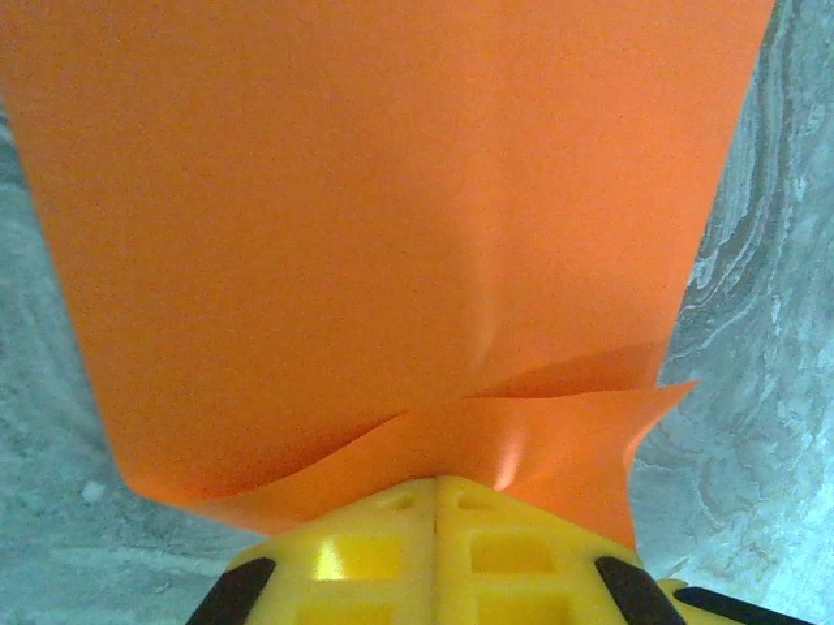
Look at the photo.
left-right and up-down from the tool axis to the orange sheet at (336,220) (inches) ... left 0.5 / up 2.2
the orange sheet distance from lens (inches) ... 2.4
